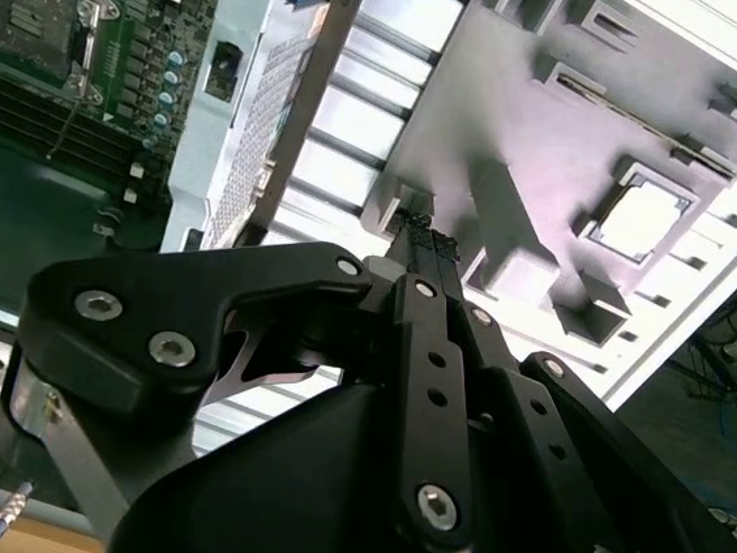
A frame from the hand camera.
Compute the norm of the vector from the spot at pixel column 5, row 163 to the spot at pixel column 630, row 457.
[A] 0.821 m [B] 0.202 m [C] 0.407 m [D] 0.100 m
-> [C] 0.407 m
Estimate the extra distance from the camera to the spot at pixel column 601, row 329 compared with the spot at pixel column 89, row 355.
[A] 0.317 m [B] 0.563 m
-> [A] 0.317 m
Is the spot at pixel column 601, row 252 or is the spot at pixel column 170, row 51 the farther one from the camera?
[A] the spot at pixel column 601, row 252 [B] the spot at pixel column 170, row 51
-> [A] the spot at pixel column 601, row 252
Say the depth of the spot at pixel column 630, row 457.
[A] 0.095 m [B] 0.153 m
-> [A] 0.095 m
What's the depth to the spot at pixel column 581, row 424?
[A] 0.103 m [B] 0.203 m [C] 0.397 m [D] 0.053 m
-> [A] 0.103 m
Say the depth of the spot at pixel column 5, row 163.
[A] 0.354 m [B] 0.777 m
-> [A] 0.354 m
Distance between the spot at pixel column 601, row 329 and the spot at pixel column 581, row 424 please
[A] 0.617 m [B] 0.158 m [C] 0.312 m
-> [C] 0.312 m
